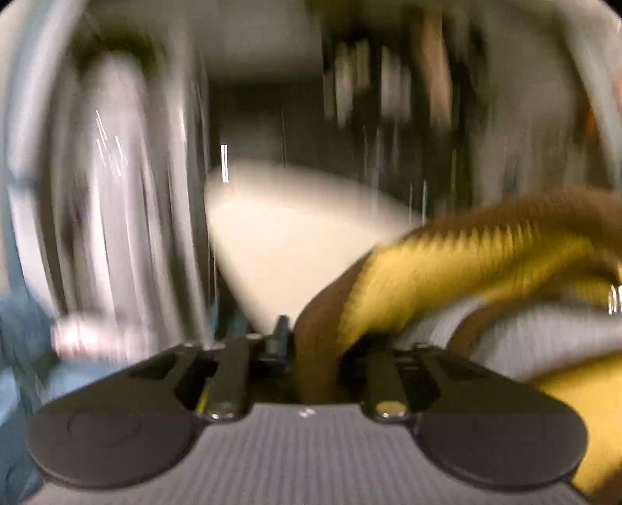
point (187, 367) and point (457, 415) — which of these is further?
point (187, 367)

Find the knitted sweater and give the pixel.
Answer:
[459, 268]

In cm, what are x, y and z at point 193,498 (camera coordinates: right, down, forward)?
(-2.0, 4.0, 3.5)

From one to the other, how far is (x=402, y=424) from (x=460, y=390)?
1.9cm

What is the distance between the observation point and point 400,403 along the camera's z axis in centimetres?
6.3

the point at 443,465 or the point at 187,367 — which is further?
the point at 187,367

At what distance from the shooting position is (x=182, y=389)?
0.071 metres

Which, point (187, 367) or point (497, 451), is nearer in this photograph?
point (497, 451)

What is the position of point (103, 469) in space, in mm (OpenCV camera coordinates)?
(-40, 40, 35)

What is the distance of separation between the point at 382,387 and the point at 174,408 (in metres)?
0.053

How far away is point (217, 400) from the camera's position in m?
0.065

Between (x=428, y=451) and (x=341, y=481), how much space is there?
0.063 feet

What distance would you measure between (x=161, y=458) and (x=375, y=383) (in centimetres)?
5.6

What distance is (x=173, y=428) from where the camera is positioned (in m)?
0.051

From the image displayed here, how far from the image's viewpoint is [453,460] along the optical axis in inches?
1.64

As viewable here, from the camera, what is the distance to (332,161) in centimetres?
264.8

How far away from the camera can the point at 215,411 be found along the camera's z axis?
0.060 meters

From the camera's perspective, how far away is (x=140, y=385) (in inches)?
2.55
